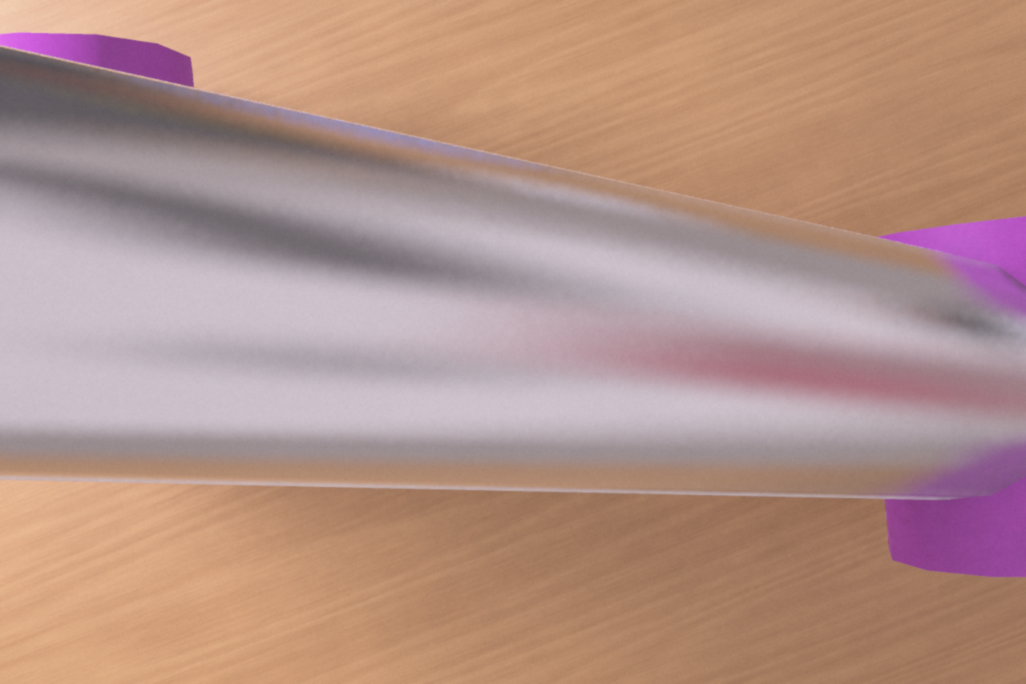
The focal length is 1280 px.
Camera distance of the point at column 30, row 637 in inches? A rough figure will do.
19 inches.

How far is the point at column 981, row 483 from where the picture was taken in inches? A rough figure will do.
13 inches.

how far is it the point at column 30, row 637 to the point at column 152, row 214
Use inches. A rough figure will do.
14 inches.

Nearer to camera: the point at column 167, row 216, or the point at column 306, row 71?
The point at column 167, row 216.

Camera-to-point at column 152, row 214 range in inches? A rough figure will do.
7 inches.

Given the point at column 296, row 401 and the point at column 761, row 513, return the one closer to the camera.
The point at column 296, row 401.

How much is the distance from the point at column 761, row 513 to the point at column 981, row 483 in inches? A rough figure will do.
6 inches.

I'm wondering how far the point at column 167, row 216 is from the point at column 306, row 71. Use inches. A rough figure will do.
12 inches.

